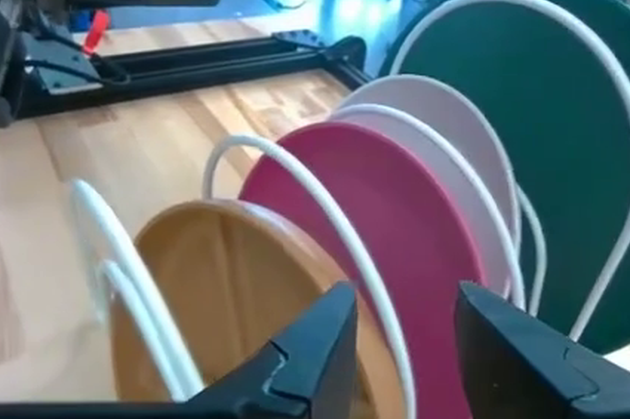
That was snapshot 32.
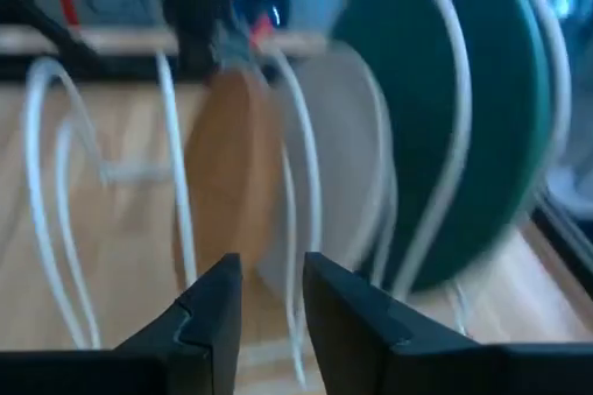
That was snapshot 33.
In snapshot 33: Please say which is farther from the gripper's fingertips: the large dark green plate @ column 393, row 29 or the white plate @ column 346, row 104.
large dark green plate
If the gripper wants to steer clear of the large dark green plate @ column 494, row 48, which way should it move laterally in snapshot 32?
left
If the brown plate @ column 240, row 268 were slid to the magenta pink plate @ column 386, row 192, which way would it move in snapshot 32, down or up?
up
